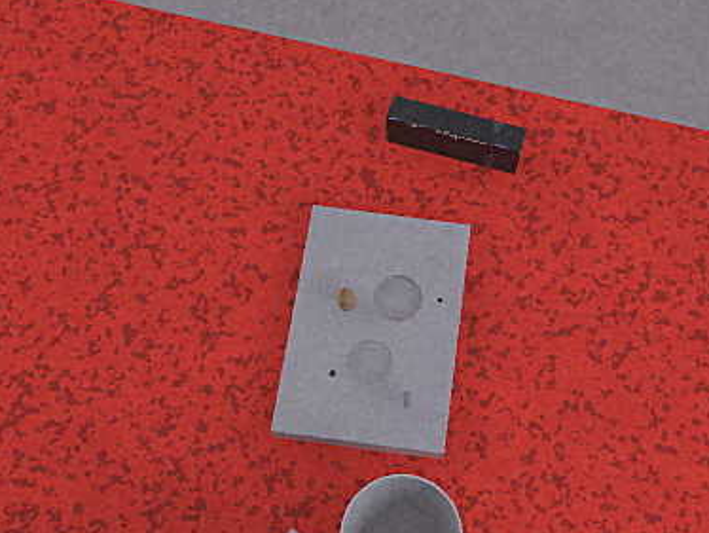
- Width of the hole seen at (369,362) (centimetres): 3.5
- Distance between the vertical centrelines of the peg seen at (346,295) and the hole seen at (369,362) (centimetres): 5.0
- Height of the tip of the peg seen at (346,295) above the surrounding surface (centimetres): 1.6
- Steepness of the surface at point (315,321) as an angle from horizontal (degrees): 0
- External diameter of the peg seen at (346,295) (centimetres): 1.3
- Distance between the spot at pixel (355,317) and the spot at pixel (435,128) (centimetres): 16.9
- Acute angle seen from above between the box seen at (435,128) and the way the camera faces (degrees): 69
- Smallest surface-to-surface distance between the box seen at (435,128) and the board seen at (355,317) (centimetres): 6.4
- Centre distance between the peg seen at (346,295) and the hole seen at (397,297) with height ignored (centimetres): 3.9
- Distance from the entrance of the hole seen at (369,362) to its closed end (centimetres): 0.4
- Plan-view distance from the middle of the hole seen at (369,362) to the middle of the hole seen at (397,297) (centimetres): 5.6
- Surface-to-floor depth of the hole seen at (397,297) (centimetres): 0.7
